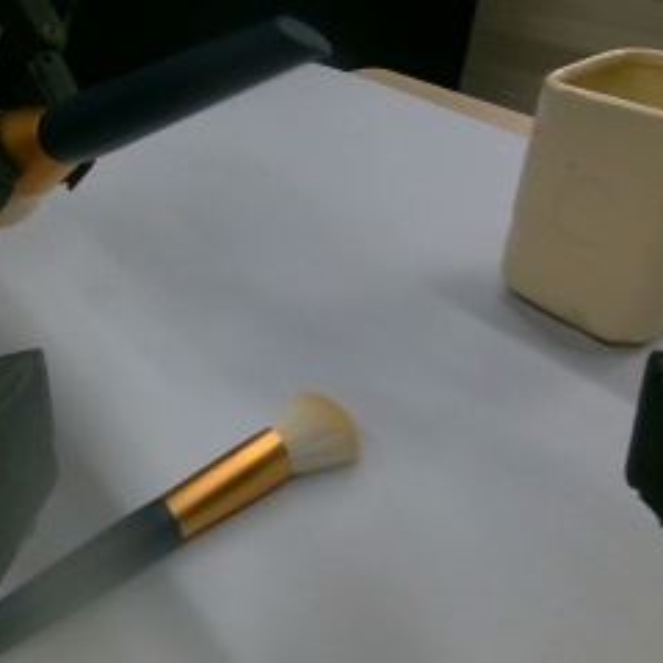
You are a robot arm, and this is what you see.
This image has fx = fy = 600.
If this photo were cropped to just its right half, would most of the dark handle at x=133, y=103 survive the crop? No.
If the arm must stay on the far side of the gold ferrule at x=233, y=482 from the dark handle, which side of the gold ferrule should it be on, right or left? Right.
Applying a synthetic depth-of-field filter focused right near the lens, which would lose less detail, the dark handle or the gold ferrule? The dark handle.
If a lamp at the camera lit two equally pale objects, which would get more light, the dark handle or the gold ferrule? The dark handle.
